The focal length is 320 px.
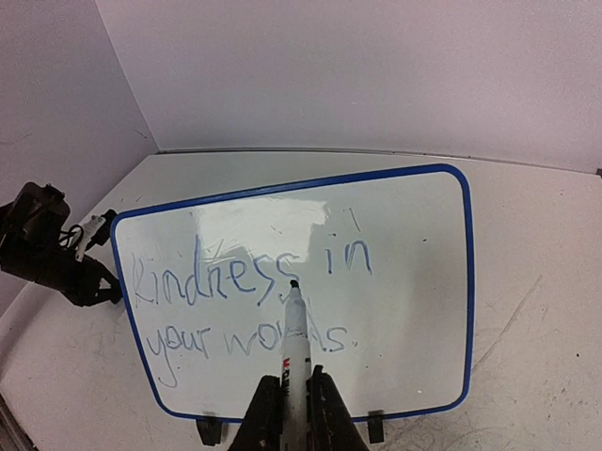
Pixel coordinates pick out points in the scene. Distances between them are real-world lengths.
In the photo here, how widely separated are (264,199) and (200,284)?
0.089 m

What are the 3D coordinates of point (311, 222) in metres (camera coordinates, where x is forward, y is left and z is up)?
(0.229, -0.013, 0.003)

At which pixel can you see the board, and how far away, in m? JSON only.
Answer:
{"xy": [414, 282], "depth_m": 0.223}

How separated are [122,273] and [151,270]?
0.035 meters

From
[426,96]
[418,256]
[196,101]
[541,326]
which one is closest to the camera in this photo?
[418,256]

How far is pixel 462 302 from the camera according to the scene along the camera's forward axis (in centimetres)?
21.9

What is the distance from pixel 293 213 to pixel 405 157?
41.7cm

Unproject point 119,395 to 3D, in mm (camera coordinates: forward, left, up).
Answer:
(334, 221, -215)

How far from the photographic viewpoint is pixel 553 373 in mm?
237

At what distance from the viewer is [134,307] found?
0.271m

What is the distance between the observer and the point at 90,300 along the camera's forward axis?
385mm

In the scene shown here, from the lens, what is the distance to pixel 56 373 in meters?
0.369

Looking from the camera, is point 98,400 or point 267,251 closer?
point 267,251

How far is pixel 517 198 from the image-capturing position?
427mm

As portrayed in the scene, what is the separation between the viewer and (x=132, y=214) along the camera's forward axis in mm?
255

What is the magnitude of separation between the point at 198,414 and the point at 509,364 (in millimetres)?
325

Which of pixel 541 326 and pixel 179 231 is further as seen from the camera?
pixel 541 326

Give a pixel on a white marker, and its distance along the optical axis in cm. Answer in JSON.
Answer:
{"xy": [296, 329], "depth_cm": 11.3}

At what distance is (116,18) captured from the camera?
0.643 m
